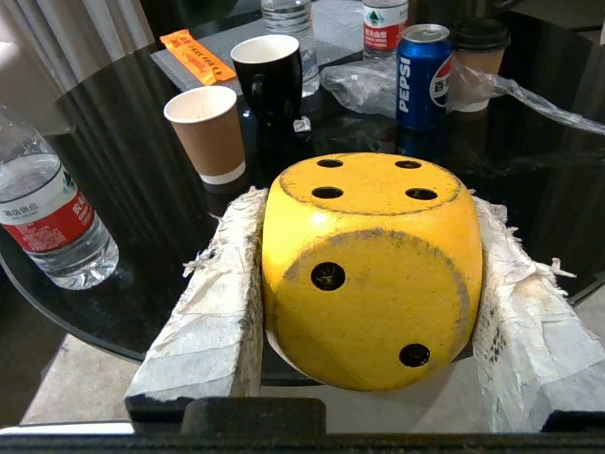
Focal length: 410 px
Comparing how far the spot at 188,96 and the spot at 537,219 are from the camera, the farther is the spot at 188,96.
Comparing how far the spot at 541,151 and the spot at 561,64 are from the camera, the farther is the spot at 561,64.
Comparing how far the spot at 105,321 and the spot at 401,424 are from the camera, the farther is the spot at 401,424.
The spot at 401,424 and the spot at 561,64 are 63.2 centimeters apart.
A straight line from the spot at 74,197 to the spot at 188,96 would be 18.4 centimeters long.
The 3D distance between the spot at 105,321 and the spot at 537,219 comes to 42.4 centimeters.
